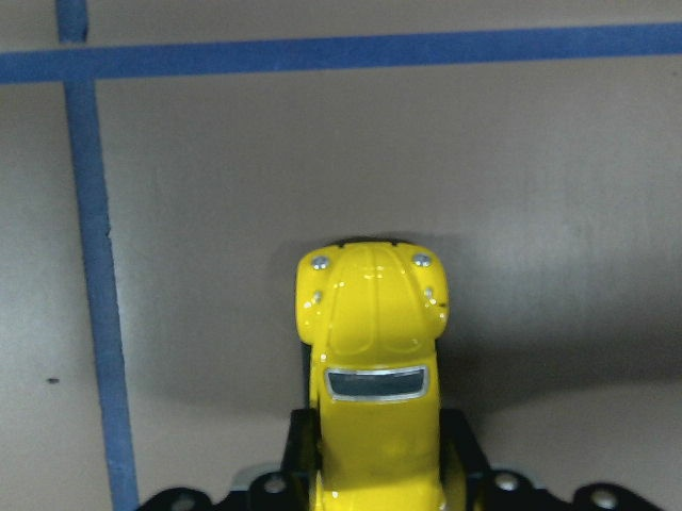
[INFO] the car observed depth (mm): 142
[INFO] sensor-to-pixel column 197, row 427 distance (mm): 181
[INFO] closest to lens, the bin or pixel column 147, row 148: no bin visible
